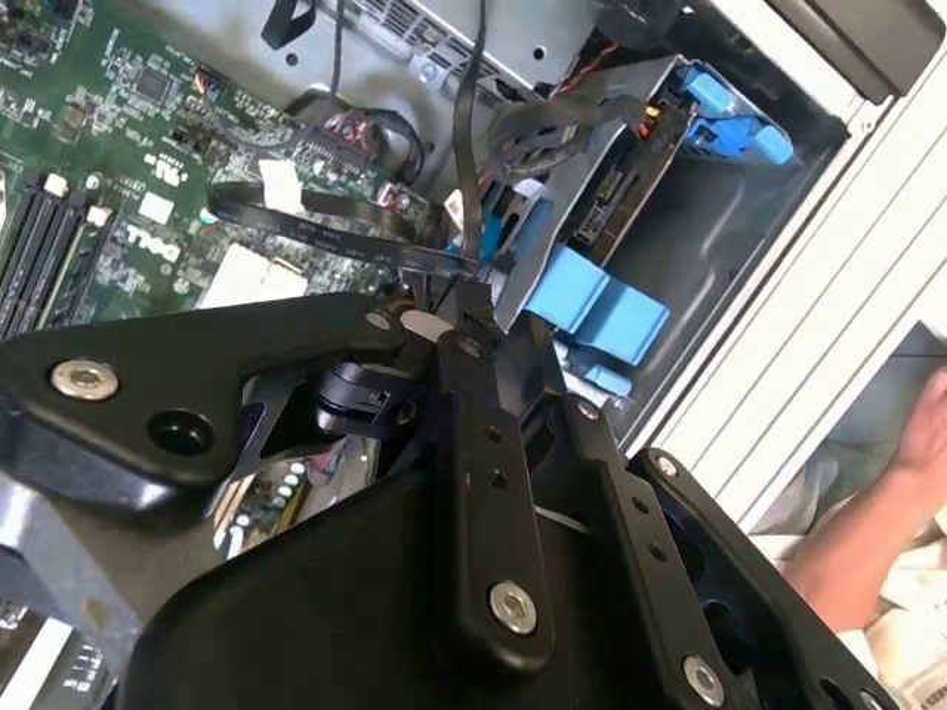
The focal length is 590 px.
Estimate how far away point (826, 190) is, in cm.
20.8
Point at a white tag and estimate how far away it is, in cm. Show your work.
Position in the image: (281, 181)
Endpoints: (263, 189), (300, 184)
Size in the image = sqrt((300 - 263)^2 + (189 - 184)^2) = 37 px
Physical size: about 1.3 cm
Distance from the camera = focal length * physical size / size in the image = 590 * 1.3 / 37 = 20.7 cm
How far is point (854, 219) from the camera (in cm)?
41.4
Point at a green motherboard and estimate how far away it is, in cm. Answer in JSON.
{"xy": [113, 148], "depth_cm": 28.2}
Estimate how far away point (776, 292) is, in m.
0.422
